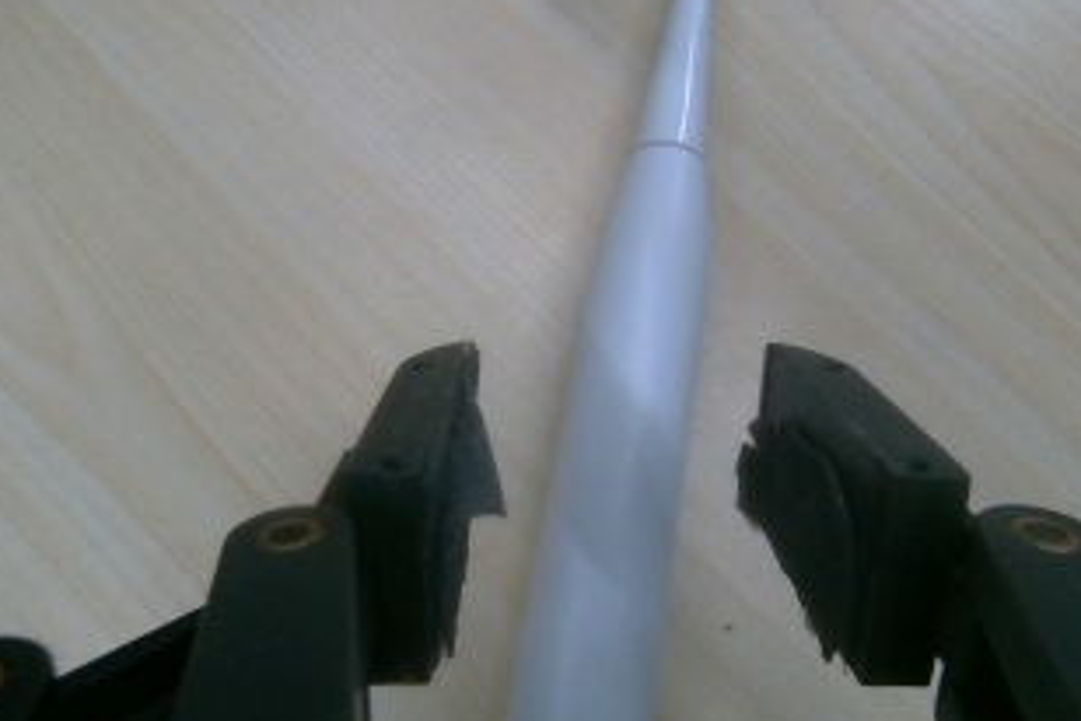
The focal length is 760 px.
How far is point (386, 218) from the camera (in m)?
0.171
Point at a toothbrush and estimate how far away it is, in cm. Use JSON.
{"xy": [582, 708], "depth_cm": 12.9}
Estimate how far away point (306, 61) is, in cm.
18.0
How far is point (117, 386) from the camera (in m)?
0.159
